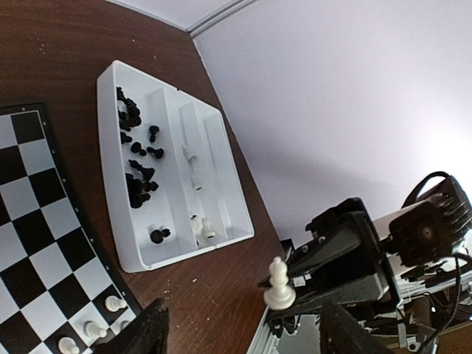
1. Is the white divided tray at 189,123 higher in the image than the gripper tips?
yes
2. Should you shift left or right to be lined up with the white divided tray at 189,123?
left
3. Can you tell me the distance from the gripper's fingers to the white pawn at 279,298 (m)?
0.053
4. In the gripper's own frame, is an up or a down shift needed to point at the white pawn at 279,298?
down
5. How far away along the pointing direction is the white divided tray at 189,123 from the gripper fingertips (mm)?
382
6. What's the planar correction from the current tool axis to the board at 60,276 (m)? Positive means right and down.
[-0.161, 0.055]
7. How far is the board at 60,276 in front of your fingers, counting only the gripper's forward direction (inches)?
2.1
